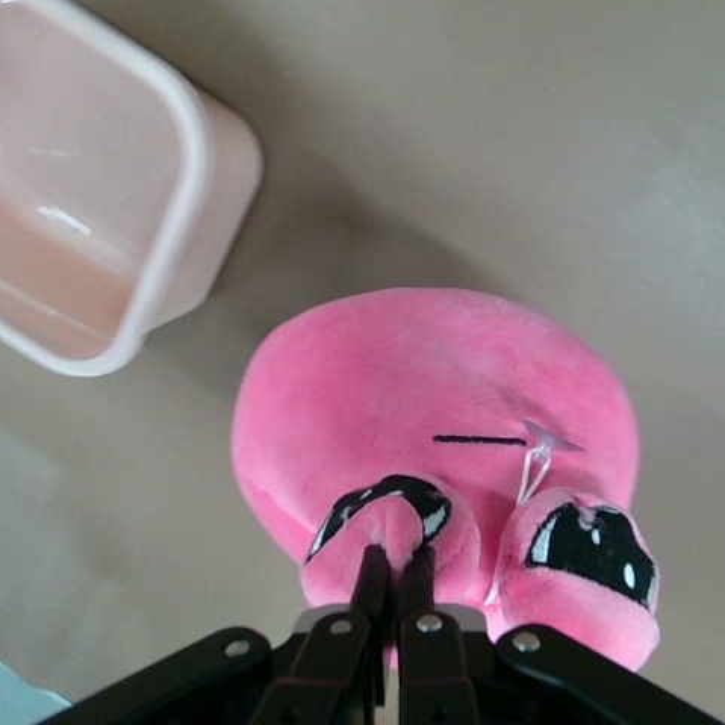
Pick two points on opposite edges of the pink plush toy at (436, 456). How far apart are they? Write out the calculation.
Physical span ≈ 15.4 cm
Endpoints: (234, 417), (632, 495)
Apparent span = √((632 − 234)² + (495 − 417)²) = 406 px
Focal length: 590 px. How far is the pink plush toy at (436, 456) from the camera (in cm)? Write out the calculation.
Depth = focal length × physical span / apparent span = 590 × 15.4 / 406 = 22.4 cm
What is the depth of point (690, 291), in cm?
46.4
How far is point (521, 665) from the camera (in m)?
0.103
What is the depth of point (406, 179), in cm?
48.5
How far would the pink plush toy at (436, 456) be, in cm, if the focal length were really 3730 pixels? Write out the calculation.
Depth = focal length × physical span / apparent span = 3730 × 15.4 / 406 = 141.5 cm
